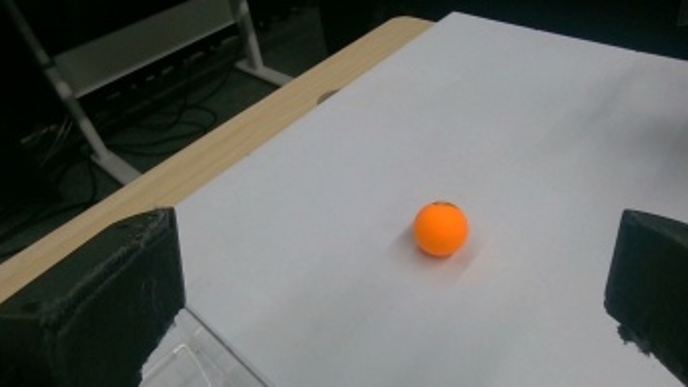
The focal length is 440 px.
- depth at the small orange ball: 31.1cm.
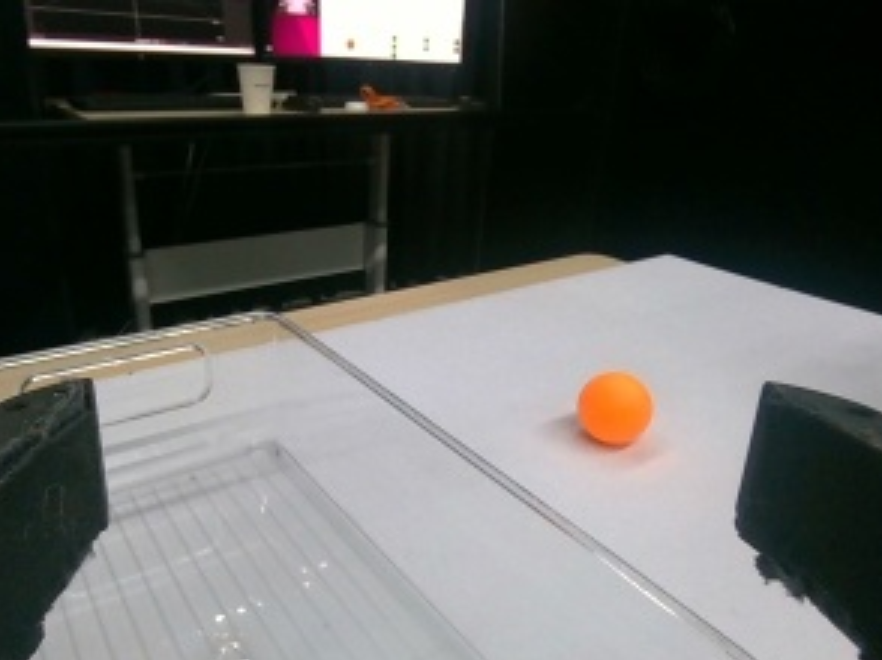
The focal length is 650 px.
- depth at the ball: 35.6cm.
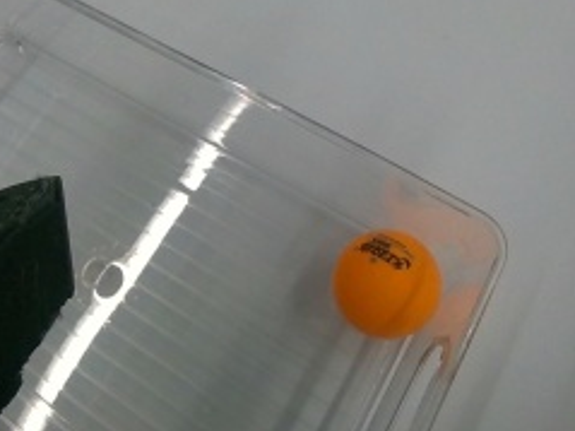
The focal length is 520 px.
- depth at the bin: 26.7cm.
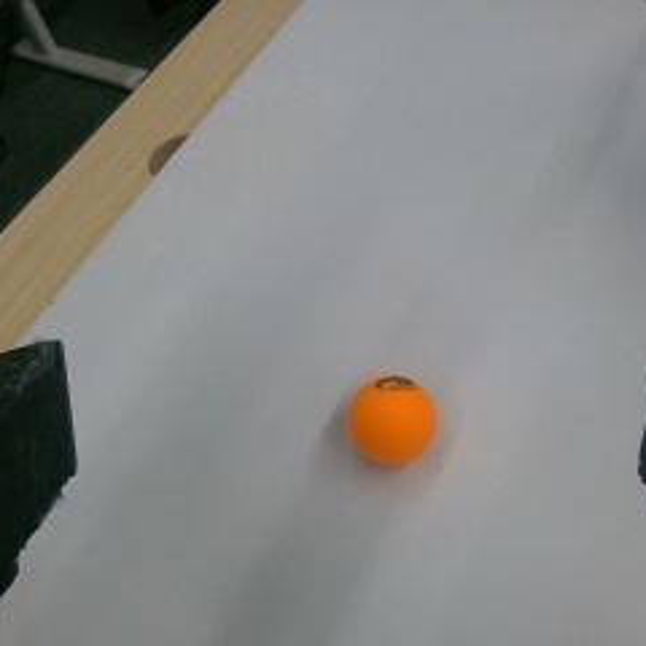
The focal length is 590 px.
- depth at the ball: 25.3cm.
